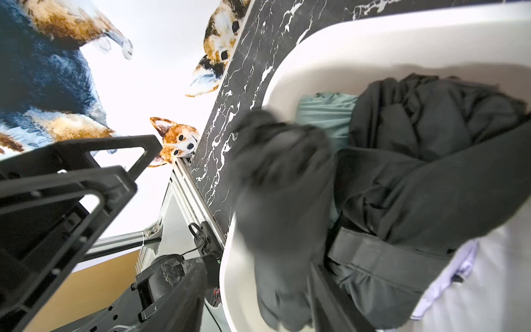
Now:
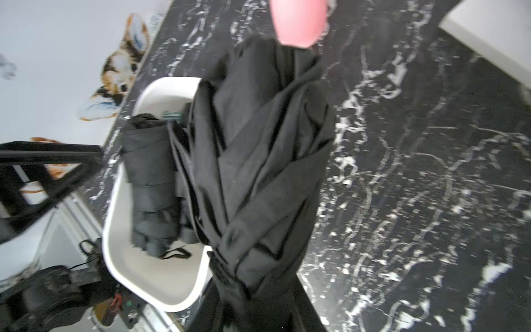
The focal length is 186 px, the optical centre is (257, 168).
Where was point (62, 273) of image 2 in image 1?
[175, 263]
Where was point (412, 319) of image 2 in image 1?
out of view
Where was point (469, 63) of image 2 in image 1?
out of view
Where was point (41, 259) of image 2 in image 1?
[162, 221]
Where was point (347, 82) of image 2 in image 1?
out of view
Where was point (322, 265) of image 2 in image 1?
out of view
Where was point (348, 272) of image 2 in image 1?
out of view
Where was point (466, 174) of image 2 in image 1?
out of view
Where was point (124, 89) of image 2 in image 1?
[224, 56]
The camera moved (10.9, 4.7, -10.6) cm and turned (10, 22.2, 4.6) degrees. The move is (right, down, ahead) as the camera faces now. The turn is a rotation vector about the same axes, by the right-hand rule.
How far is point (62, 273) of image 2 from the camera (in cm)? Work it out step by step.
Match in image 1: (175, 263)
Lens distortion: small, but non-square pixels can throw off triangulation
Estimated depth: about 31.9 cm
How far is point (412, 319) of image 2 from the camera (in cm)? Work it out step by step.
Match in image 1: out of view, so can't triangulate
Estimated depth: about 23.3 cm
